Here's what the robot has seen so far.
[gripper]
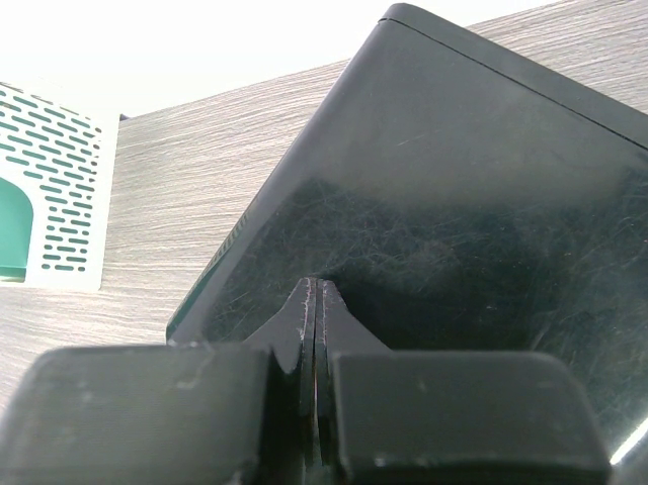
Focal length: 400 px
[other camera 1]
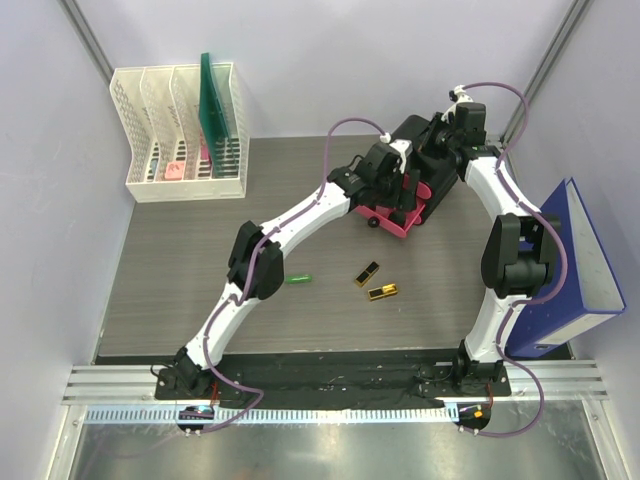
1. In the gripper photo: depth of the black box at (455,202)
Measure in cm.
12.8cm.
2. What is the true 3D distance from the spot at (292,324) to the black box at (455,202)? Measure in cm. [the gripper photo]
6.8cm.
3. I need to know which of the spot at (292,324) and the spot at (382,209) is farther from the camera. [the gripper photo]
The spot at (382,209).
